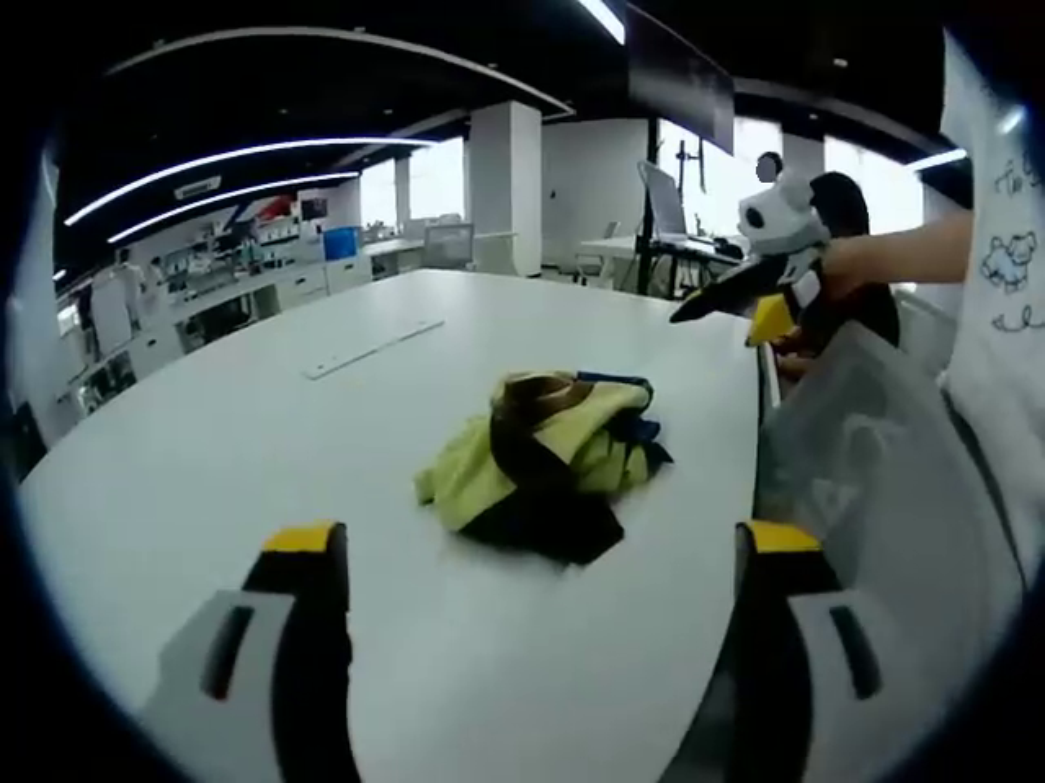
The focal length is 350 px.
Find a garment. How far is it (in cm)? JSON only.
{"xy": [528, 477], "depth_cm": 22.2}
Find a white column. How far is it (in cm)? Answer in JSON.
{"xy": [506, 131], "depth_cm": 353.4}
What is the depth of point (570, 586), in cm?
19.8
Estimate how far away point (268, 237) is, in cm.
426.0
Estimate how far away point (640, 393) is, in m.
0.289
